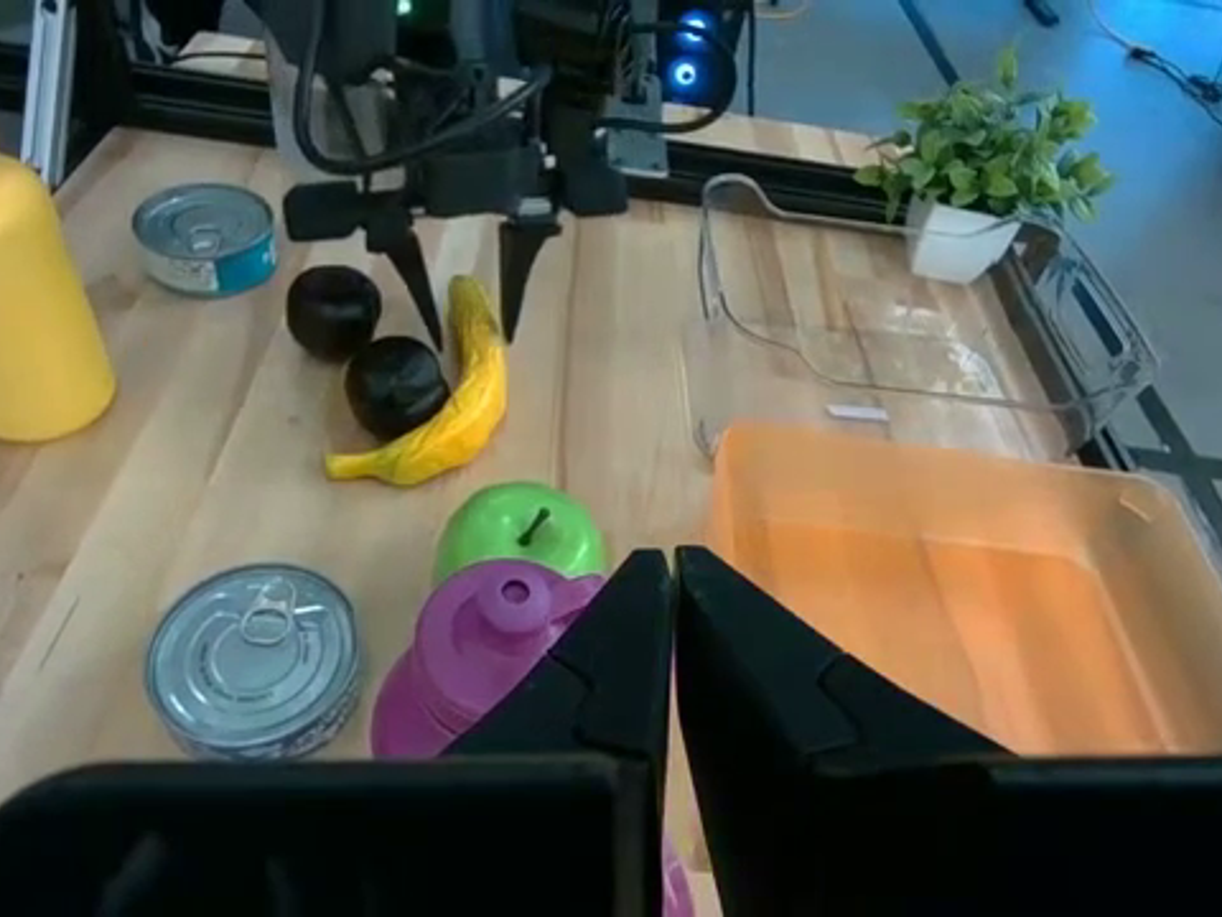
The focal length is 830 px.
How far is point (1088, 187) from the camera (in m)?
0.585
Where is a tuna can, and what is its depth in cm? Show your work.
Pixel: (250, 653)
Endpoints: (148, 662), (357, 662)
Span in the image = 357 - 148 = 209 px
Real span: about 8.3 cm
Distance from the camera = focal length * real span / span in the image = 830 * 8.3 / 209 = 33.0 cm
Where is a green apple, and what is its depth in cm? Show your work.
Pixel: (523, 520)
Endpoints: (441, 535), (594, 527)
Span in the image = sqrt((594 - 441)^2 + (535 - 527)^2) = 153 px
Real span: about 6.8 cm
Distance from the camera = focal length * real span / span in the image = 830 * 6.8 / 153 = 36.9 cm
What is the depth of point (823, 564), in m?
0.463
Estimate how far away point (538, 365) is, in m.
0.540
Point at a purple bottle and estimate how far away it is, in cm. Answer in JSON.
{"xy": [505, 602], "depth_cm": 19.3}
